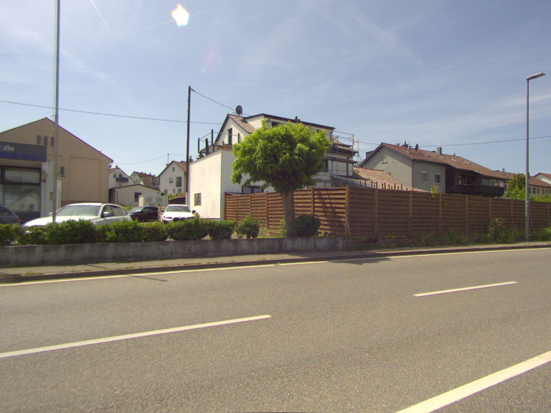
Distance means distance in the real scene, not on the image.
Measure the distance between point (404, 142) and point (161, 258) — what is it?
4390 centimetres

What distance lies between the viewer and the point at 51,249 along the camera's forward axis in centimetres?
816

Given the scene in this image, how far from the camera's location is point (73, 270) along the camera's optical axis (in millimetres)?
7211

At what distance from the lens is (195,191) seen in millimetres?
25907

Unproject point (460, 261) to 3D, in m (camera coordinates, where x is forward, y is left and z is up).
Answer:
(9.76, -5.38, -1.52)

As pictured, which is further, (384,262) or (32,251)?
(384,262)

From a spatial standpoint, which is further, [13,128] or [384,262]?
[13,128]

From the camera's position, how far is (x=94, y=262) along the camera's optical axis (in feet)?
26.6

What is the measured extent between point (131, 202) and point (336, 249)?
174 ft

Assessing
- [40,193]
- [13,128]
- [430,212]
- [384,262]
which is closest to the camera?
[384,262]

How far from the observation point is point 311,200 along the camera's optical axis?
44.6ft

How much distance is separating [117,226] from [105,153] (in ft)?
154

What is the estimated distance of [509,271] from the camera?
833 centimetres

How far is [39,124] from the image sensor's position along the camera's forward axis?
45.8 meters

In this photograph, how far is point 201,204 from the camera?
2447cm

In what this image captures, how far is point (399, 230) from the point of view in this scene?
13375mm

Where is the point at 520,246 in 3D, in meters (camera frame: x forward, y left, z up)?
(13.68, -10.01, -1.58)

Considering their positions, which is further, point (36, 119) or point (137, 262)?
point (36, 119)

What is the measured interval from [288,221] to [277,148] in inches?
104

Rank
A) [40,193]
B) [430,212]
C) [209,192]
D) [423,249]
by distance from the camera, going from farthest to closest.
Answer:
1. [209,192]
2. [40,193]
3. [430,212]
4. [423,249]

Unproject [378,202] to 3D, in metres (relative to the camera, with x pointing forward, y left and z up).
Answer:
(12.84, -3.92, 0.15)

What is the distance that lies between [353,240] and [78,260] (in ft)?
27.3

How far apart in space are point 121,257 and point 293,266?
4.46 m
